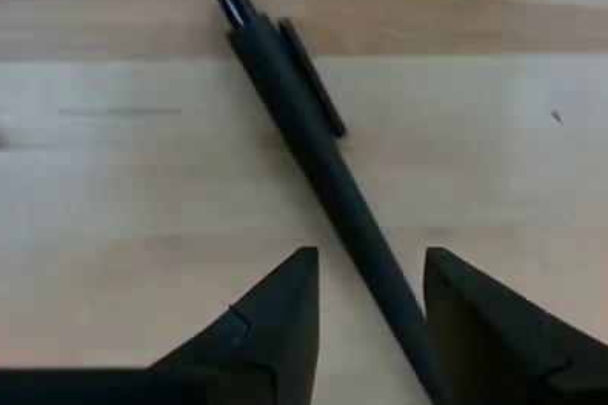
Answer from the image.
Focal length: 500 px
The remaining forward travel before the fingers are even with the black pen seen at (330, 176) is 1.6 centimetres.
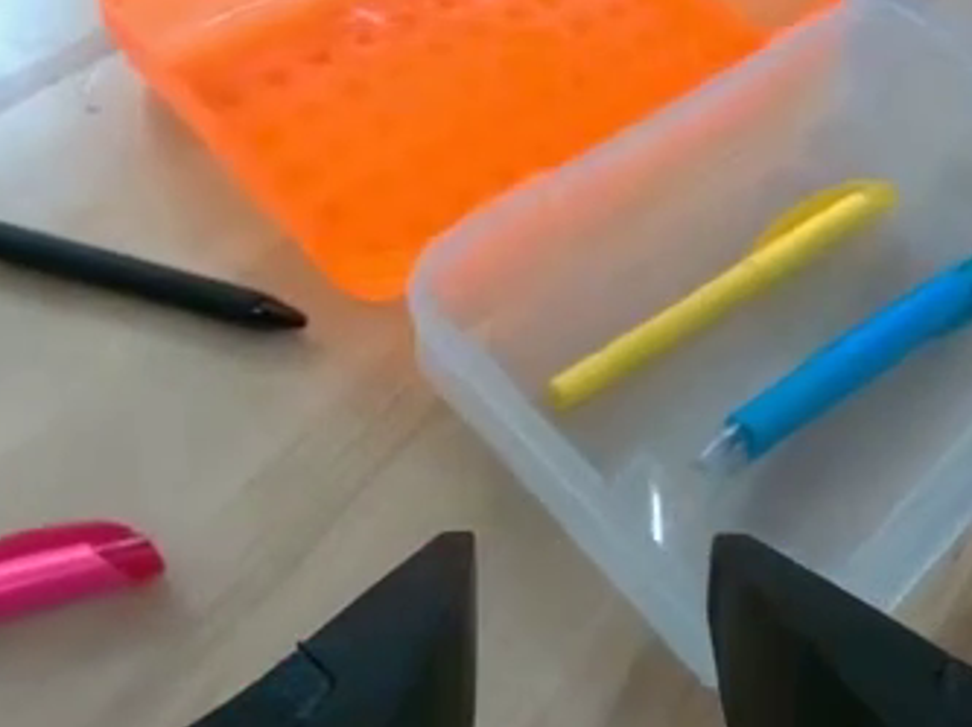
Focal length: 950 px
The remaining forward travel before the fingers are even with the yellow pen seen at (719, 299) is 17.2 centimetres.
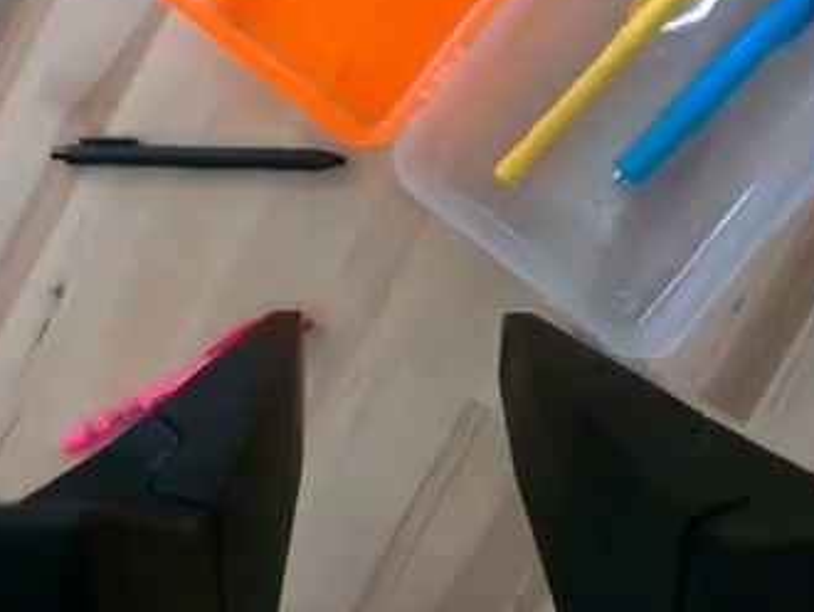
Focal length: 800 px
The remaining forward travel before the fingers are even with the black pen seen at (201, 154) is 25.9 centimetres.
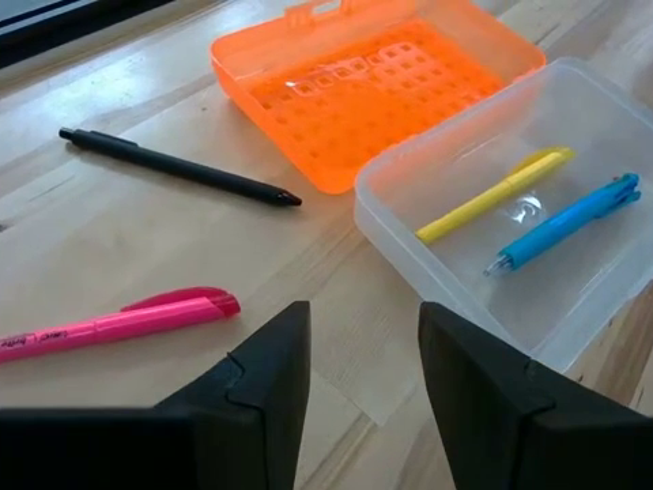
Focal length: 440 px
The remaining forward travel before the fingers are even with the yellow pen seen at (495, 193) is 16.9 centimetres.
